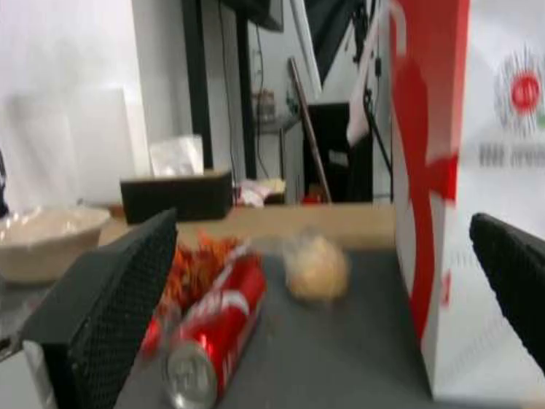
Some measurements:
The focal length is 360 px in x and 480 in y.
3D dist pixel 376,214 to pixel 326,189 ... 2146 millimeters
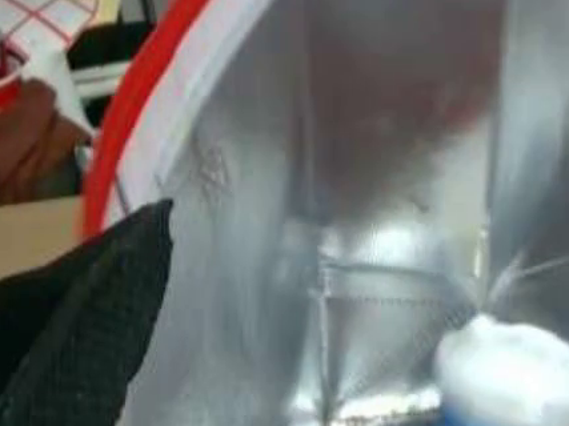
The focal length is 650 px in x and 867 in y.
3D dist pixel 215,312 to pixel 65,97 ... 885 millimeters
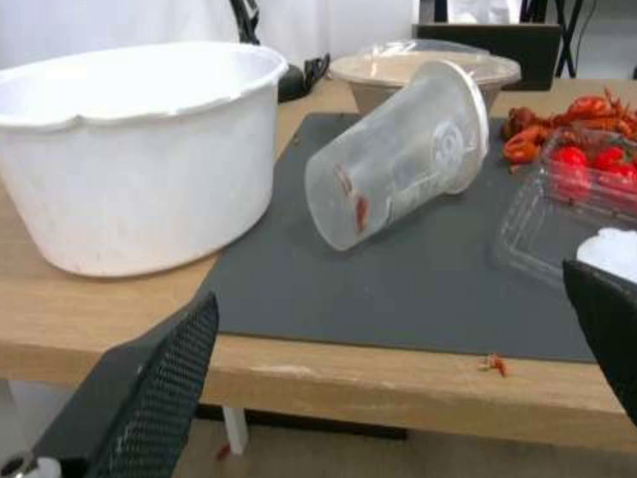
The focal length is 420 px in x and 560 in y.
3D dist pixel 98,177 to pixel 174,397 ... 206 millimeters
